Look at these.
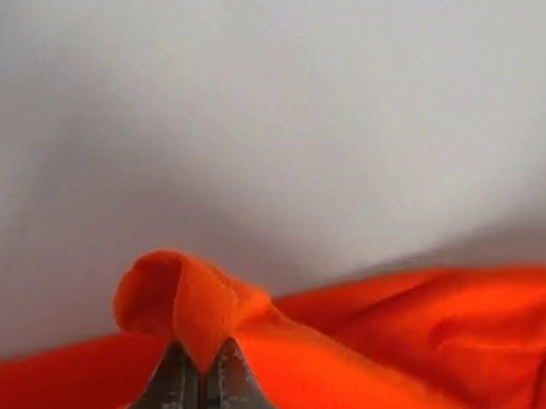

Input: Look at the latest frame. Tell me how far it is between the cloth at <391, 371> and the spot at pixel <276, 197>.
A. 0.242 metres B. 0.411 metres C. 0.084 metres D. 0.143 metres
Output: C
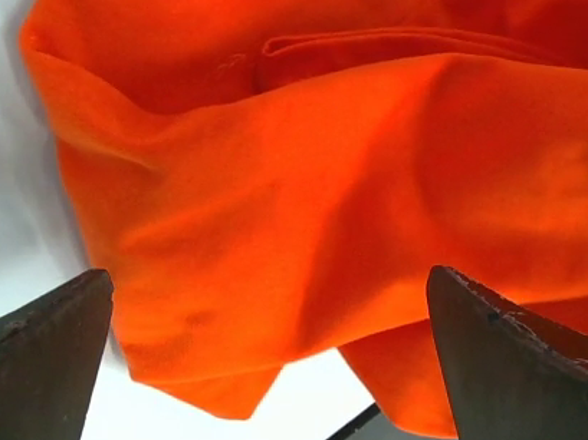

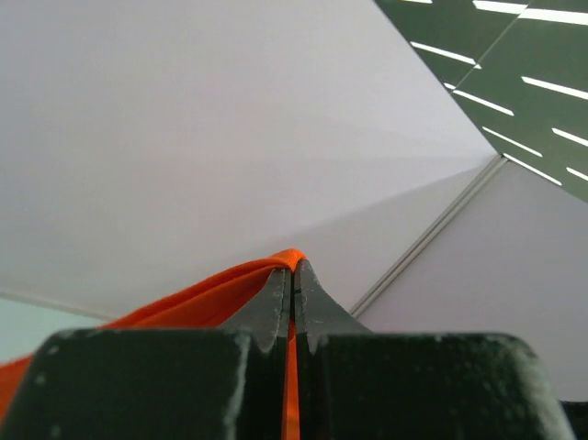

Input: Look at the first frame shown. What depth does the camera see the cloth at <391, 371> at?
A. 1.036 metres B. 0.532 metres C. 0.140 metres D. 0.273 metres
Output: D
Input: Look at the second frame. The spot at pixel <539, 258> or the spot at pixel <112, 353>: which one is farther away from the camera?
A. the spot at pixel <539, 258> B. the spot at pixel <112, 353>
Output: B
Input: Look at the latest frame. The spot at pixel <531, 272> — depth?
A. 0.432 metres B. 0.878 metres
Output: B
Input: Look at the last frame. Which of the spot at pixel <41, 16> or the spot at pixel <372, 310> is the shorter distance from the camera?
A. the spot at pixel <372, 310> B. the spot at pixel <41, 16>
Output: B
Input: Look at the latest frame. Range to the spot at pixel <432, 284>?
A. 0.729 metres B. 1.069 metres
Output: B
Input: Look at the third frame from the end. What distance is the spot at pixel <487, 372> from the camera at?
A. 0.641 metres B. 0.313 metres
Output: B
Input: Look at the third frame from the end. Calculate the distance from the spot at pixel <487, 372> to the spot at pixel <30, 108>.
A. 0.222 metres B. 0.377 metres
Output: A
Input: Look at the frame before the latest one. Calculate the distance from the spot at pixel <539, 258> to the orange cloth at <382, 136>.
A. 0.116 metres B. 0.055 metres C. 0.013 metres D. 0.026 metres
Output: B
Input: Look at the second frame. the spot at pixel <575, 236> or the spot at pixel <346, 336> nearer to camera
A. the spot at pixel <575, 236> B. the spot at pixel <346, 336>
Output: A
